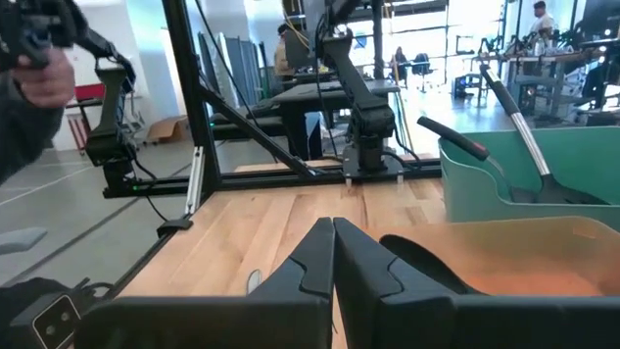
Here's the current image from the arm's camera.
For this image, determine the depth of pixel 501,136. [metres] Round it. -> It's roughly 0.49 metres from the lens.
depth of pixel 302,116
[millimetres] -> Approximately 1160 millimetres.
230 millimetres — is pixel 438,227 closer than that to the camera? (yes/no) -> no
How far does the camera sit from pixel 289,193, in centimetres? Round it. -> About 67 centimetres from the camera.
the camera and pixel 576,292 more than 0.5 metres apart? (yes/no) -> no
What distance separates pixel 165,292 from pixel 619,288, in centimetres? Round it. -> I'd say 50 centimetres.
